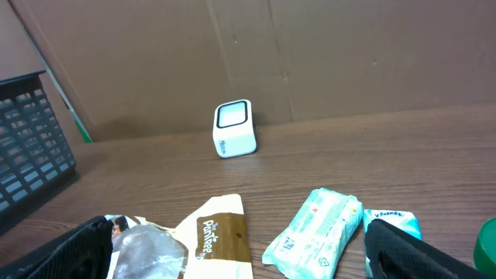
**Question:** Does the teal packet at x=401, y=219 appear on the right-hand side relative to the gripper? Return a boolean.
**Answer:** True

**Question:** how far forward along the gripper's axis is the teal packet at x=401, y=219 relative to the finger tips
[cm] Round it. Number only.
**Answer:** 13

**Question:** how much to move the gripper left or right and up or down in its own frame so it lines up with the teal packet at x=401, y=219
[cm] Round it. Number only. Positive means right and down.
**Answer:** 16, 11

